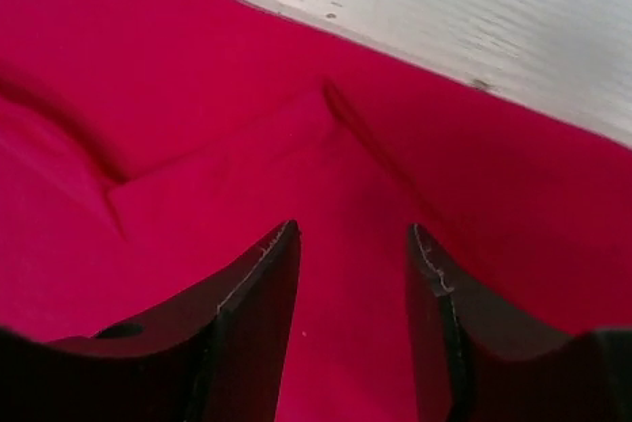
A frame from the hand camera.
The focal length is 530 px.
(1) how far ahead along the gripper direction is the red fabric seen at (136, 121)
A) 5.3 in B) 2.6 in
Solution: B)
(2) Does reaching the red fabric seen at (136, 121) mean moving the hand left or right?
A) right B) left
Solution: B)
